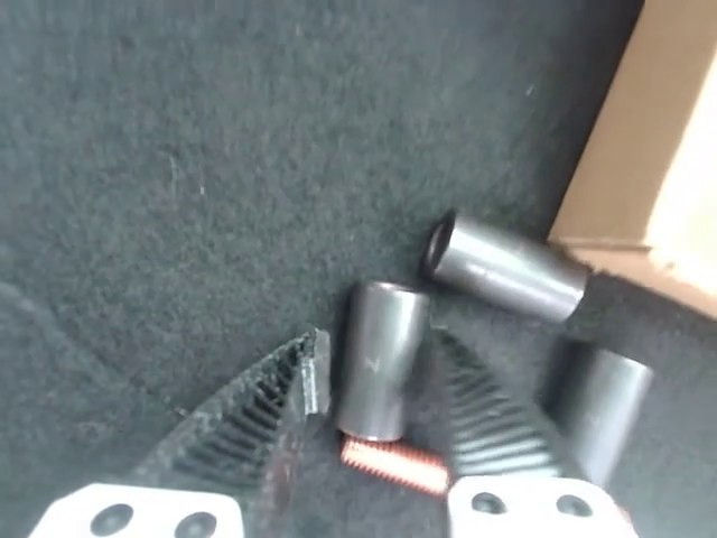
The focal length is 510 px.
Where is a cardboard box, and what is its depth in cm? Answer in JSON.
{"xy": [661, 168], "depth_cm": 10.5}
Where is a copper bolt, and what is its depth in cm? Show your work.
Pixel: (387, 464)
Endpoints: (389, 480), (402, 442)
Size in the image = √((402 - 389)² + (480 - 442)²) = 40 px
Actual size ≈ 1.0 cm
Distance from the camera = focal length × actual size / size in the image = 510 × 1.0 / 40 = 12.8 cm
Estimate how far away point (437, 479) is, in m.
0.14
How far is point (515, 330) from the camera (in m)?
0.14
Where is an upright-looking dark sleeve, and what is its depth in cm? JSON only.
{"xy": [380, 363], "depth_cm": 12.4}
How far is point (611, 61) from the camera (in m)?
0.14
